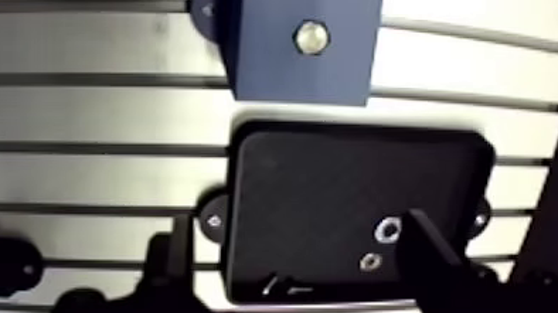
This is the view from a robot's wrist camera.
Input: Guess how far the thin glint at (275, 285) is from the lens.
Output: Roughly 42.7 centimetres.
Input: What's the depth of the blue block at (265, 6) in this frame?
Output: Roughly 26.6 centimetres.
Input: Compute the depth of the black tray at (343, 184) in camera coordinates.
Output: Roughly 39.9 centimetres.
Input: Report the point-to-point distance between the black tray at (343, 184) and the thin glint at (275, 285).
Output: Roughly 10.0 centimetres.
